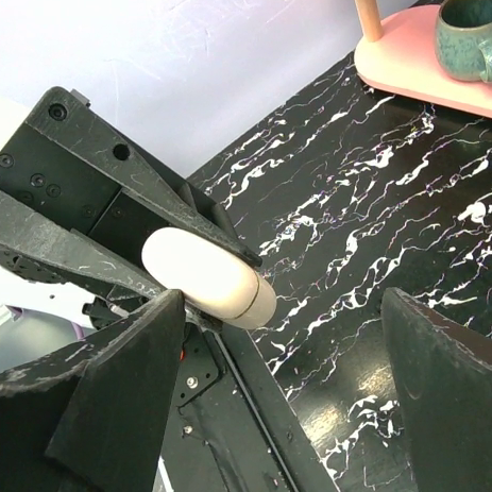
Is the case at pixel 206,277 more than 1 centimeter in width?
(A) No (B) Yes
B
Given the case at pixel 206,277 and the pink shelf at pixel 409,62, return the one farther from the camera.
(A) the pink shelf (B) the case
A
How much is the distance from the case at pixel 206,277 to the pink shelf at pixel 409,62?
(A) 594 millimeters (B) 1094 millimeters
A
